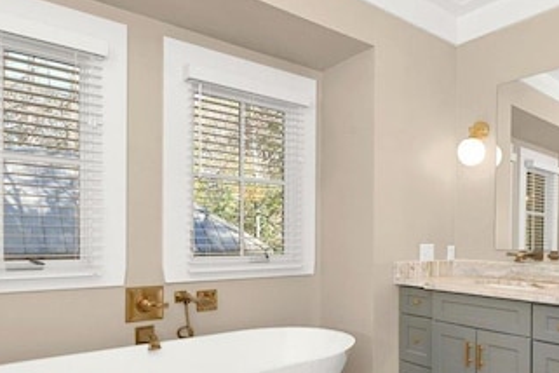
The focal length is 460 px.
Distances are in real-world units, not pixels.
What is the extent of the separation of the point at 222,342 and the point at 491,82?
2384mm

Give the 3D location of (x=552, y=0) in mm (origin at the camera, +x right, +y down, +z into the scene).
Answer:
(1662, -1132, 2653)

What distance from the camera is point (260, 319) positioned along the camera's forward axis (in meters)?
3.04

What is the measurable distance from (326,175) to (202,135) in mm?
860

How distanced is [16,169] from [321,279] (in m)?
1.83

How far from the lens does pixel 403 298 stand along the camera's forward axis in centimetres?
283

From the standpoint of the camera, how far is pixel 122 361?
2.31m

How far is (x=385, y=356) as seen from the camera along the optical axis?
278 cm

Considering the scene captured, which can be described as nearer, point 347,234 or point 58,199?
point 58,199

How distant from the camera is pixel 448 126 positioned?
10.6 feet

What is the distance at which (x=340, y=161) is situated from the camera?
3.17m

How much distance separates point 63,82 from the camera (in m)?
2.65

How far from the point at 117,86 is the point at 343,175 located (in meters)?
1.37

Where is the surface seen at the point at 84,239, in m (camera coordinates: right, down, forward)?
(-0.95, 0.29, 2.61)

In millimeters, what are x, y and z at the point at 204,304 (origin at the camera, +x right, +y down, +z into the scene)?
(-416, 708, 2834)

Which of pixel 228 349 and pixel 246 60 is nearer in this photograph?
pixel 228 349

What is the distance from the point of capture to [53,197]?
102 inches

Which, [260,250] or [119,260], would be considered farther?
[260,250]

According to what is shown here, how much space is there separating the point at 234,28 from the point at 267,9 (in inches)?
13.5

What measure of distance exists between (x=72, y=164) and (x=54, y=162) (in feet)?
0.24

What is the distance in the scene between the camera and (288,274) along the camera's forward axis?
10.4 ft
